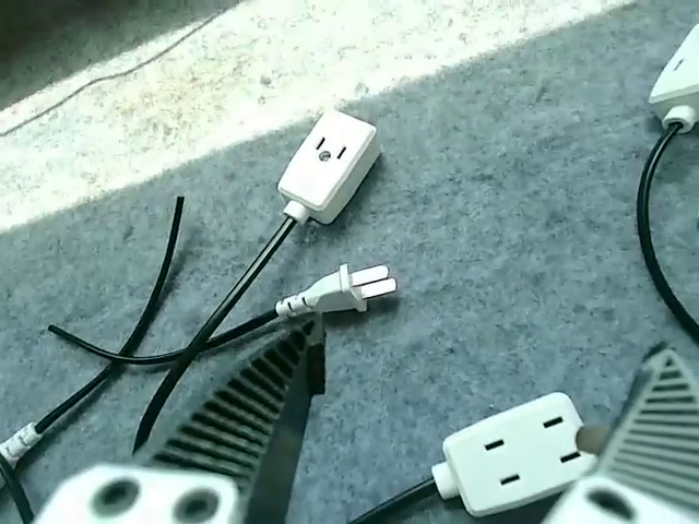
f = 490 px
Checking point (x=49, y=421) against the white outlet socket at (x=519, y=453), the farther from the camera turns out to be point (x=49, y=421).
The 3D distance between point (x=388, y=22) and point (x=364, y=399) comes to 20.2 cm.
From the viewpoint, point (x=383, y=457) is farther than point (x=297, y=364) by approximately 8.9 cm.
When point (x=388, y=22) and point (x=364, y=399) are compared by distance to the camera, the closer is point (x=364, y=399).
The estimated depth of point (x=683, y=297) from the camera is 19.7 cm.
Straight-line distance, the white outlet socket at (x=519, y=453) to point (x=383, y=457): 5.4 cm.
